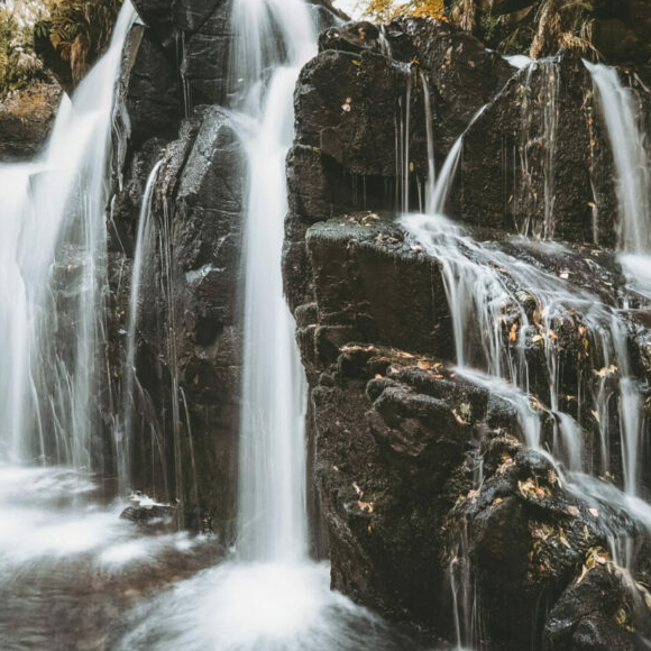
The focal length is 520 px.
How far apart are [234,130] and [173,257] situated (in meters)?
1.89

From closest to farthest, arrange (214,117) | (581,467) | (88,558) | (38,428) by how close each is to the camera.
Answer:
(581,467) → (88,558) → (214,117) → (38,428)

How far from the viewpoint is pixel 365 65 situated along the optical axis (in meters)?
5.92

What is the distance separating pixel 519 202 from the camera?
608 centimetres

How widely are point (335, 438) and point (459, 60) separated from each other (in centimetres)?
485

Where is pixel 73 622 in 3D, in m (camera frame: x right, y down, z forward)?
(-2.13, 2.52, 4.49)

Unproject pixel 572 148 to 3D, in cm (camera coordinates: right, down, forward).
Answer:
(293, -208, 602)

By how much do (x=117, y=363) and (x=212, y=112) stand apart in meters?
3.86

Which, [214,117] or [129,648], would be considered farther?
[214,117]

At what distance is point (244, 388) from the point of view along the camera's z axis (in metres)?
5.99

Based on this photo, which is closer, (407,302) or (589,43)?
(407,302)

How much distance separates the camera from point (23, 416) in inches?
383

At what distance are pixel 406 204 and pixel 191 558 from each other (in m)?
4.66

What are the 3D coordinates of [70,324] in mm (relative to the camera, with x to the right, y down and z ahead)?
(-4109, 2, 8690)

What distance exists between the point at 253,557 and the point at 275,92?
6.49m

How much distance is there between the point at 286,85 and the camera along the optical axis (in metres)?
8.02

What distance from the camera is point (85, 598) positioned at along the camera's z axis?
15.9ft

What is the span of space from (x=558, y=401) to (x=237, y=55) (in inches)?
283

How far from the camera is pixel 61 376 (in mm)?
9001

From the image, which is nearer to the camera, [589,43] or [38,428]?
[589,43]

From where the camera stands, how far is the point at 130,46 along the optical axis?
8209 millimetres

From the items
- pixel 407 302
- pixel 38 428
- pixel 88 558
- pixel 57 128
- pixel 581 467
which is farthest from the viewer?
pixel 57 128

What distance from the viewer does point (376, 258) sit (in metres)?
4.61
